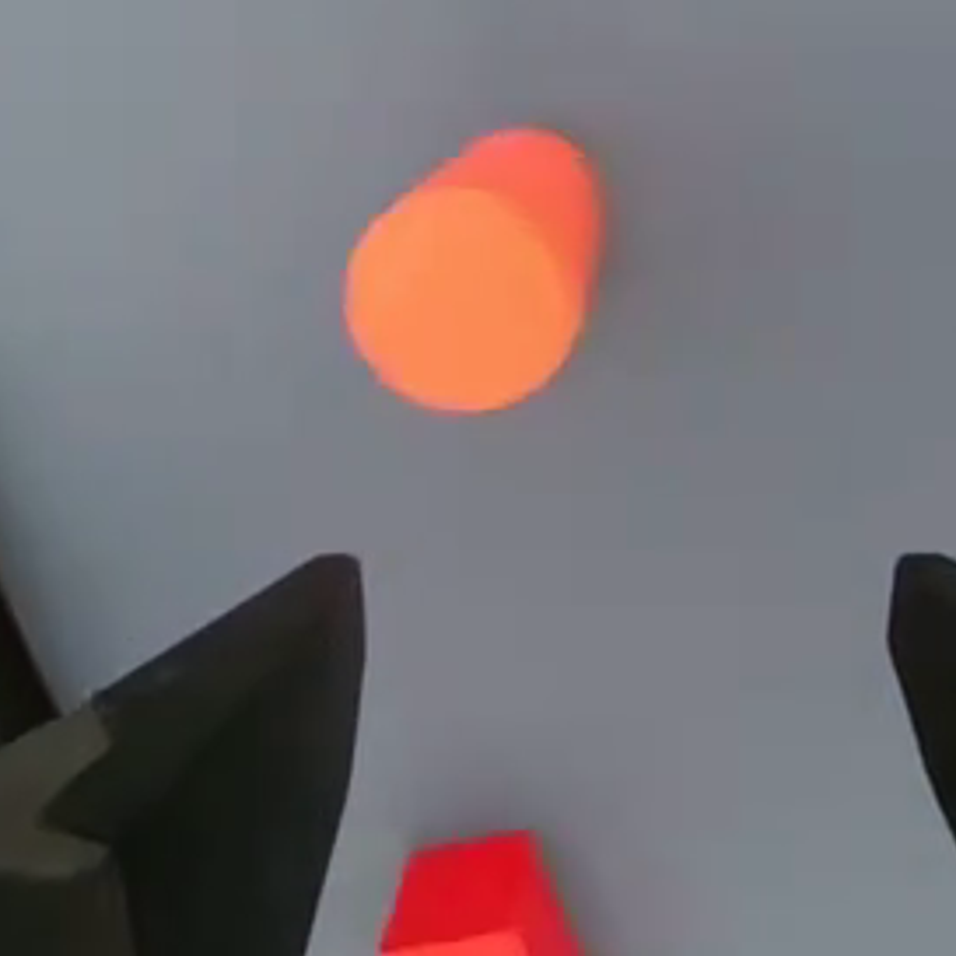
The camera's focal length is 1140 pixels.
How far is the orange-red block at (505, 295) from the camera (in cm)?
14.3
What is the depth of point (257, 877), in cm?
7.7
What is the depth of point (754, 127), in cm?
18.9
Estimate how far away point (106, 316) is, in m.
0.216
